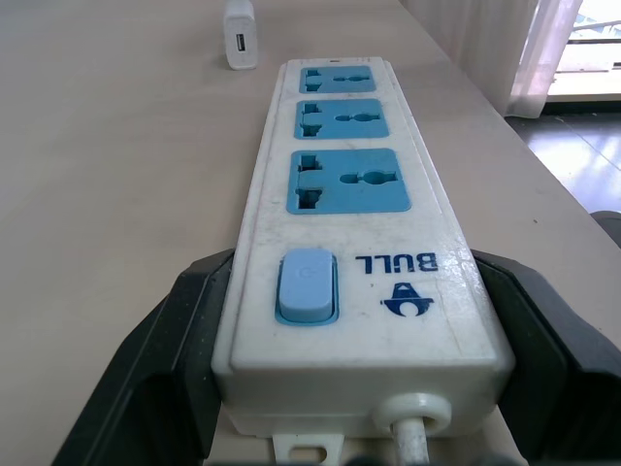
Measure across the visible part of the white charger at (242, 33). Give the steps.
Actual size ≈ 2.1 cm
Edges: (225, 35), (256, 33)
Size in the image = √((256 − 225)² + (35 − 33)²) = 31 px
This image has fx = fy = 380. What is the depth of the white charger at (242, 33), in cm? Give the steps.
Distance = focal length × actual size / size in the image = 380 × 2.1 / 31 = 25.7 cm
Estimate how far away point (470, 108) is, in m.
0.222
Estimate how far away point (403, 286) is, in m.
0.080
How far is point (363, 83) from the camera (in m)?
0.171
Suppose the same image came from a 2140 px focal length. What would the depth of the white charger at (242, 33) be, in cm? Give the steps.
Distance = focal length × actual size / size in the image = 2140 × 2.1 / 31 = 145.0 cm
